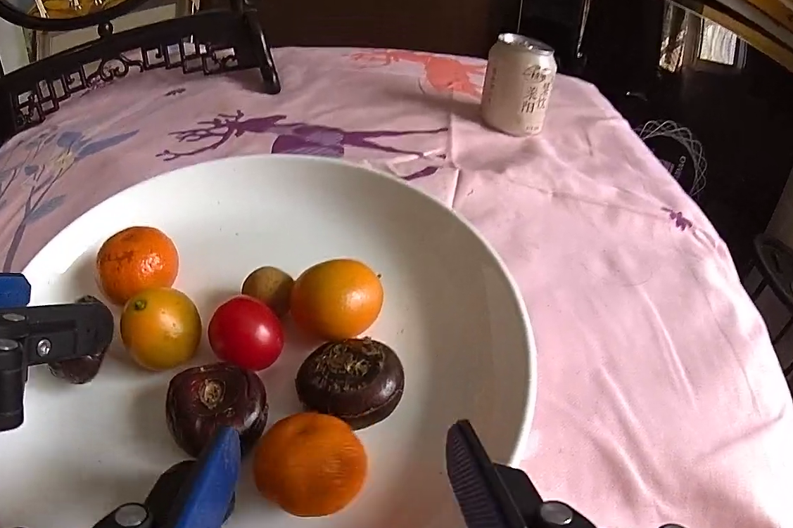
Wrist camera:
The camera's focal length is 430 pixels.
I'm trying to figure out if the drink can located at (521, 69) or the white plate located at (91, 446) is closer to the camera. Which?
That would be the white plate.
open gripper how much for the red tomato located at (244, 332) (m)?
0.031 metres wide.
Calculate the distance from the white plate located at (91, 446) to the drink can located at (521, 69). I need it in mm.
About 408 millimetres apart.
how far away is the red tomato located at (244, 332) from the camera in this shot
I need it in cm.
Looks like 16.9 centimetres.
